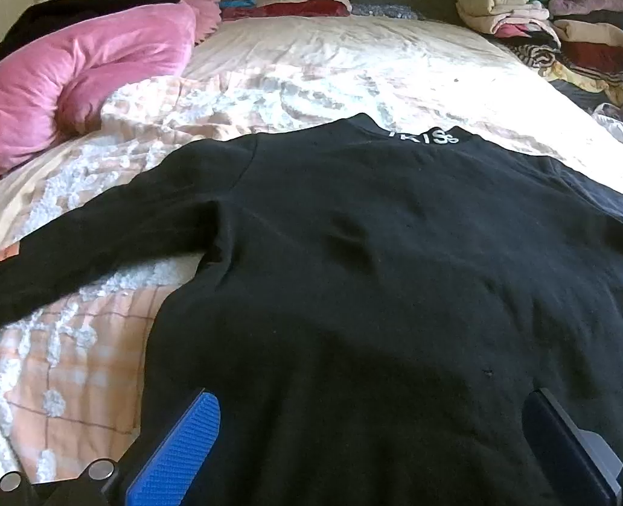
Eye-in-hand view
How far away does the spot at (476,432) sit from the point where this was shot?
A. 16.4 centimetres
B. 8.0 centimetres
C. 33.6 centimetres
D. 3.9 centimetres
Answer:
A.
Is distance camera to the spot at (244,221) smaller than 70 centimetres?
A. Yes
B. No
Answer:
A.
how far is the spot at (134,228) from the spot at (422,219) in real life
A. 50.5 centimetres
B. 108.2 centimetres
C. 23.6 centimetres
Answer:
C.
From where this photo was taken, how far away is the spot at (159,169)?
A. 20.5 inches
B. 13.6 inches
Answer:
B.
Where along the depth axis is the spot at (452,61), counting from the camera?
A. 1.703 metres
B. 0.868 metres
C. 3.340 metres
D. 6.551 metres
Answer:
B.
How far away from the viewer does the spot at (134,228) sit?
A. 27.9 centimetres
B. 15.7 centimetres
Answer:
A.
